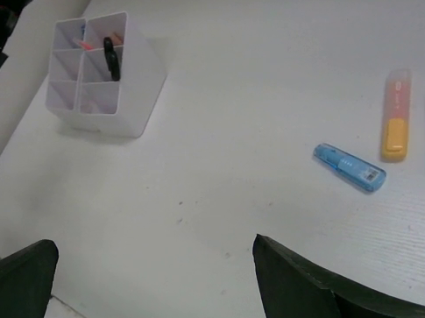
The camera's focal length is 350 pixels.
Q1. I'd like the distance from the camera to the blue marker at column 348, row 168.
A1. 389 mm

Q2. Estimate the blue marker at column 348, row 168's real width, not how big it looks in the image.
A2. 26 mm

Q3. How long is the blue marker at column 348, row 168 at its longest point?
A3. 86 mm

